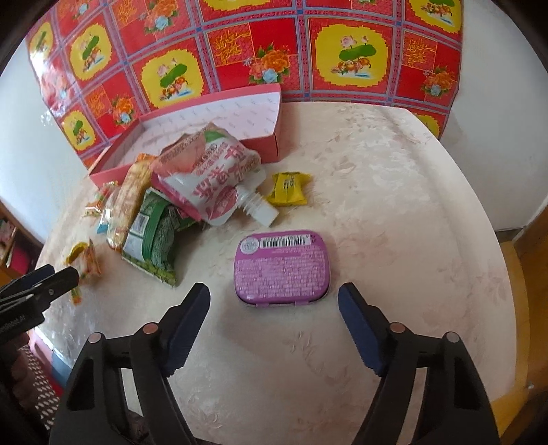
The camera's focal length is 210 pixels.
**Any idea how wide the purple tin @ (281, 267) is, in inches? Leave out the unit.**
2

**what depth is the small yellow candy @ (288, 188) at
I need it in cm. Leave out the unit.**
16

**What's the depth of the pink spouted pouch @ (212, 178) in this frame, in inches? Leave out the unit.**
5

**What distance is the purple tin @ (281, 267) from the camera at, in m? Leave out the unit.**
0.12

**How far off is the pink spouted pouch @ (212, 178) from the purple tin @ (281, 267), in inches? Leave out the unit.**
3

